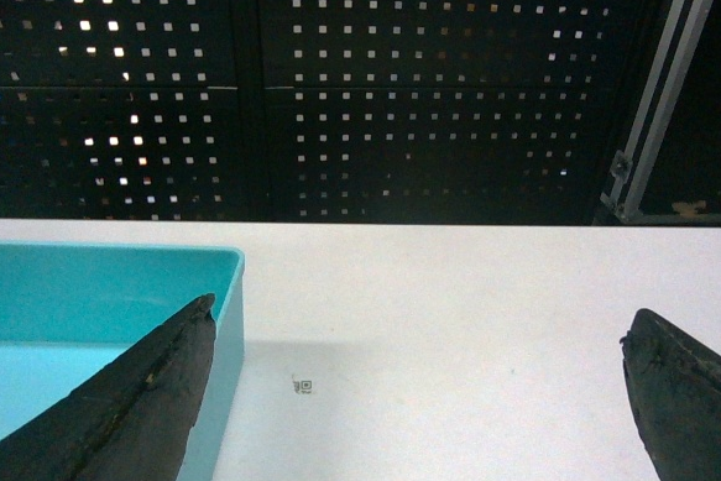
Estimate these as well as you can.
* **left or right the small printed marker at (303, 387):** Left.
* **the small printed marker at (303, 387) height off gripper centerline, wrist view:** Down by 10 inches.
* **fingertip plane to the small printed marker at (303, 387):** 7 inches.
